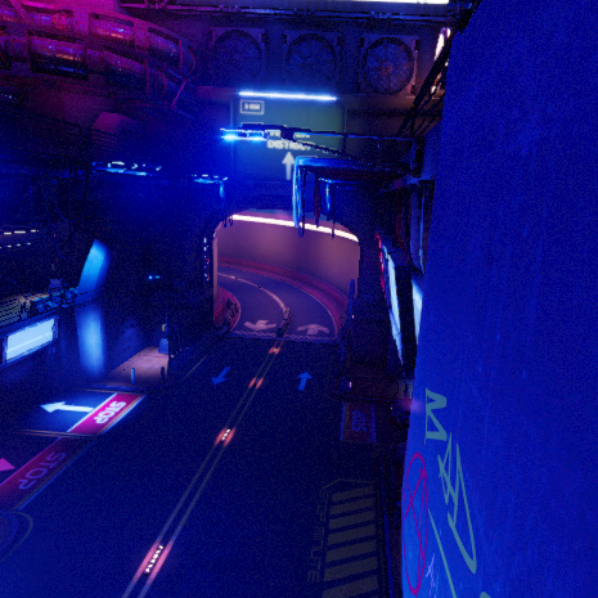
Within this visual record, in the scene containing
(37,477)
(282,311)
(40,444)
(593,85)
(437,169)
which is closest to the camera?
(593,85)

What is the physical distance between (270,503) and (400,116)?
24176 millimetres

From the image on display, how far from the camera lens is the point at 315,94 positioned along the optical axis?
27104 millimetres

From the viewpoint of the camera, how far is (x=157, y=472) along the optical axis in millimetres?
18782

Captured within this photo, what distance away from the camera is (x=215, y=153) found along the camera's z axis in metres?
29.4

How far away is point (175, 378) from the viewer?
90.6 ft

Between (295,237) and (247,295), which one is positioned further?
(295,237)

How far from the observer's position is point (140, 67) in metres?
22.3

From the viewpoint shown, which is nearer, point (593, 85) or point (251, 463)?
point (593, 85)

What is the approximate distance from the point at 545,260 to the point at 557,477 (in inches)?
34.7

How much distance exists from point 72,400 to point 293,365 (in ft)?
45.0

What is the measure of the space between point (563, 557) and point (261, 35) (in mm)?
34016

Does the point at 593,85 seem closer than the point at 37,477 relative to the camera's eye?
Yes

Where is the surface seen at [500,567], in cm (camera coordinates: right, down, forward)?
(101, 134, 197)

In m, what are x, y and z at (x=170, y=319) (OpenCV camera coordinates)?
(-9.58, 1.55, 32.38)

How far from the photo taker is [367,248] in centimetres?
2930

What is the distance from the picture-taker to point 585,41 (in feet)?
4.86

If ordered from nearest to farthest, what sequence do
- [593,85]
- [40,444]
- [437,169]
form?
[593,85]
[437,169]
[40,444]

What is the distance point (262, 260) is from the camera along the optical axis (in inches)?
2659

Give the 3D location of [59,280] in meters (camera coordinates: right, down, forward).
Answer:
(-16.35, -1.26, 30.25)

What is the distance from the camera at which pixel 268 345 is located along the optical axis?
34.5m

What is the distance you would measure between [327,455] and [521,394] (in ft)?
63.8

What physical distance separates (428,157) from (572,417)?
16.5 feet
